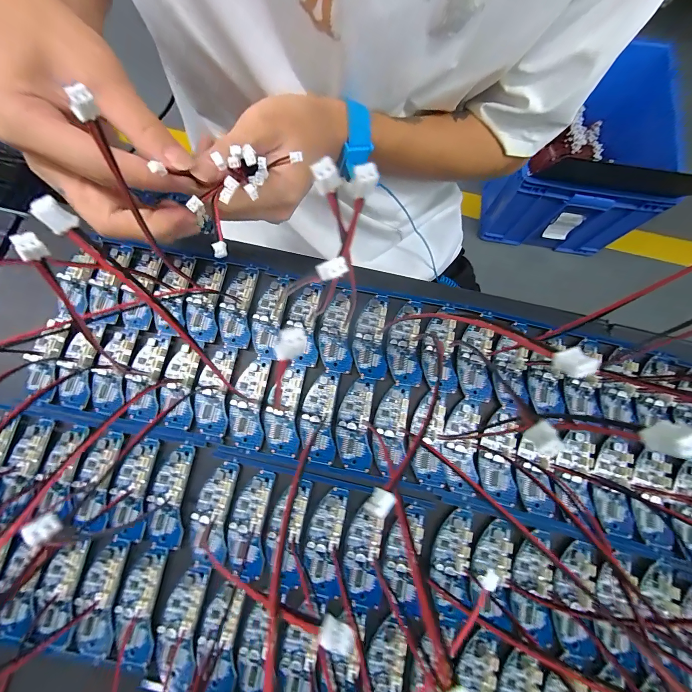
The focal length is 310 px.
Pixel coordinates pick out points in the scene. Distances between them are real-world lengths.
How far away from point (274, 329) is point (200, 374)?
0.206 ft

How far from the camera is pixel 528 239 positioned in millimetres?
1061

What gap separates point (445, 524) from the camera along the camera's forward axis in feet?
0.682

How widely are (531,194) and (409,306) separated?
853 mm

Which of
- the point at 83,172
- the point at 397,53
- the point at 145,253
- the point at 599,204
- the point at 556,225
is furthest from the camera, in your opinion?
the point at 556,225

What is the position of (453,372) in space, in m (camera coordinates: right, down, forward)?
(0.079, 0.020, 0.231)

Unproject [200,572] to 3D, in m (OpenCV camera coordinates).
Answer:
(-0.094, 0.146, 0.203)

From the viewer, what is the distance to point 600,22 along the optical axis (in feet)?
0.683

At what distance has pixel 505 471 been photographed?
0.215 meters

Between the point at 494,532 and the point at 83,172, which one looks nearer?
the point at 83,172

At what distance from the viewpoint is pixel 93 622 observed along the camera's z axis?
0.197 m

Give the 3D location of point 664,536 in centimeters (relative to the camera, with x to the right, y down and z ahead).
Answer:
(21.0, 12.5, 20.7)

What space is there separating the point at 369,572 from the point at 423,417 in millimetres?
106

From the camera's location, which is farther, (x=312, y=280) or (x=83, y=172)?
(x=312, y=280)

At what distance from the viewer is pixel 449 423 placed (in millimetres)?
222

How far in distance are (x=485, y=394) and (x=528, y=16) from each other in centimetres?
25.3

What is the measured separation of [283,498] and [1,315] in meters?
0.280

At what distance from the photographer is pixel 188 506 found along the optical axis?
0.699ft

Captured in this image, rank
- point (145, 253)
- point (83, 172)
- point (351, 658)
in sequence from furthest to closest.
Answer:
point (145, 253) > point (351, 658) > point (83, 172)

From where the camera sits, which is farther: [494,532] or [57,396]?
[57,396]

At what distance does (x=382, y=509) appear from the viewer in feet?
0.687

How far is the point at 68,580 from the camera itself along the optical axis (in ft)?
0.655

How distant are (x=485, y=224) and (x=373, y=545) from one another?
110.5cm
